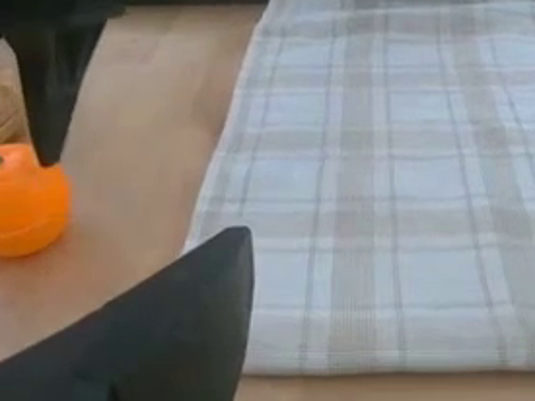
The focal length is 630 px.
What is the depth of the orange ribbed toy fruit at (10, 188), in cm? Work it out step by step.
Real span ~ 5.4 cm
Endpoints: (10, 145), (10, 255)
Apparent span = 255 - 145 = 110 px
Distance = focal length * real span / apparent span = 630 * 5.4 / 110 = 30.9 cm
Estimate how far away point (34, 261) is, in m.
0.31
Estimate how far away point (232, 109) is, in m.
0.41
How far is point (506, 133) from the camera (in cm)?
38.4
